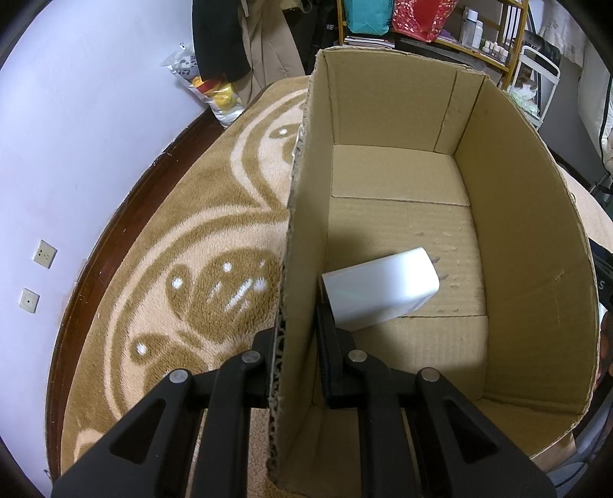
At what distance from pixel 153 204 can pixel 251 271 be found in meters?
0.893

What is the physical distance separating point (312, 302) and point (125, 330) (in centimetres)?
20.4

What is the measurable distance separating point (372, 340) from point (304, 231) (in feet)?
0.330

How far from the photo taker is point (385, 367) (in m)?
0.070

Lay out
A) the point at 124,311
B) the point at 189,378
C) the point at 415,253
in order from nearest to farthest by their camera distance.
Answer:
the point at 189,378 → the point at 415,253 → the point at 124,311

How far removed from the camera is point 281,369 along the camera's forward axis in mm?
63

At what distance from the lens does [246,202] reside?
22.3 centimetres

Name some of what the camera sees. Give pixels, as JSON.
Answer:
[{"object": "cardboard box", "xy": [528, 229]}]

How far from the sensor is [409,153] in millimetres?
206

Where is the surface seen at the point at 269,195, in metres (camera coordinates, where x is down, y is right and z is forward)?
(-0.053, -0.032, 0.223)

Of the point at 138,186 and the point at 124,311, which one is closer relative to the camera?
the point at 124,311

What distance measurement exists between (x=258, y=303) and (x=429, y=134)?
0.218 m

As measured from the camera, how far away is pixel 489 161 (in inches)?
5.34

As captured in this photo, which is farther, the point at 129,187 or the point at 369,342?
the point at 129,187

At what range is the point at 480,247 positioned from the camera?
15.7cm

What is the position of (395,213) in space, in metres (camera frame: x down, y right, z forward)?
(-0.030, 0.076, 0.183)

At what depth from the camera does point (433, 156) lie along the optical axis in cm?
20.1

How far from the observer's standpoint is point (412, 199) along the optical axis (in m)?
0.186
